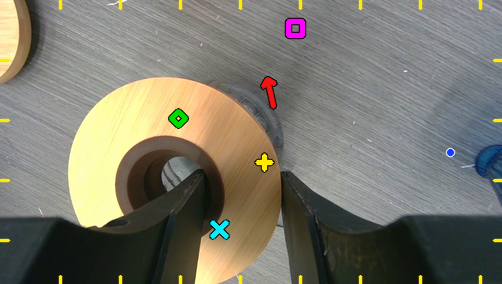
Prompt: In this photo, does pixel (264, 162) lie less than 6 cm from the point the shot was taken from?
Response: No.

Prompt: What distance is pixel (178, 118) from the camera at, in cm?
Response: 12.9 cm.

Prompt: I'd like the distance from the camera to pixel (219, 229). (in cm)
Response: 13.7 cm.

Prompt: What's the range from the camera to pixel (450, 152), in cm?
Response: 22.2 cm.

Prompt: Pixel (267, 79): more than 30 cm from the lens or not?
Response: No.

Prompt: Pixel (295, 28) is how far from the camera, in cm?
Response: 21.5 cm.

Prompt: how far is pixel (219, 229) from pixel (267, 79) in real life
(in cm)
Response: 14.1 cm.

